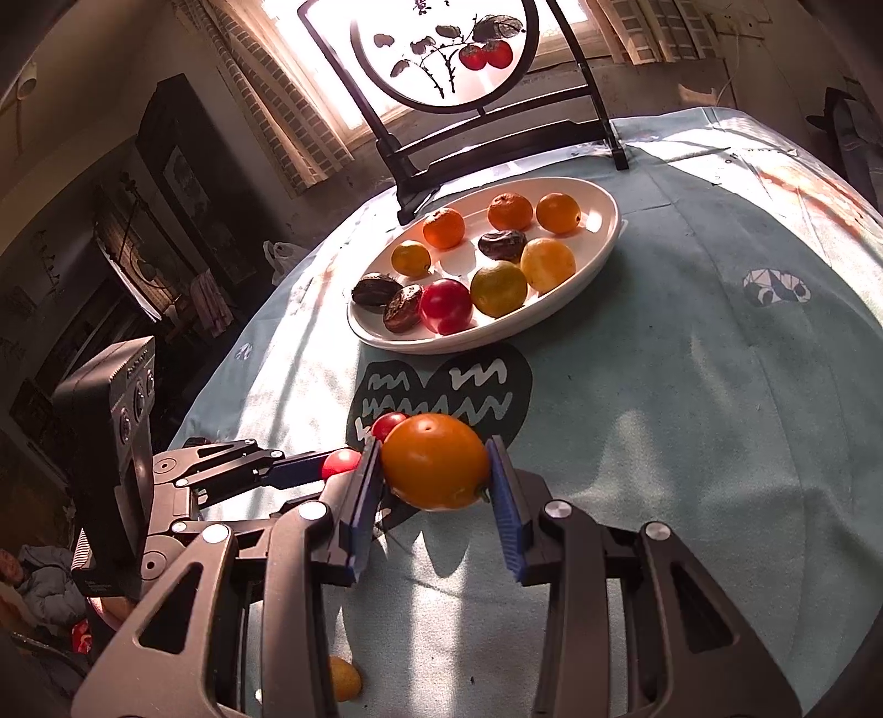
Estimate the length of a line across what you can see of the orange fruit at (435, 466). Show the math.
True size: about 3.4 cm
Endpoints: (435, 413), (435, 510)
Size in pixels = 510 - 413 = 97 px
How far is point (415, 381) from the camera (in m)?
0.245
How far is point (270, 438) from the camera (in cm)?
29.1
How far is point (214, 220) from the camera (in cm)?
137.6
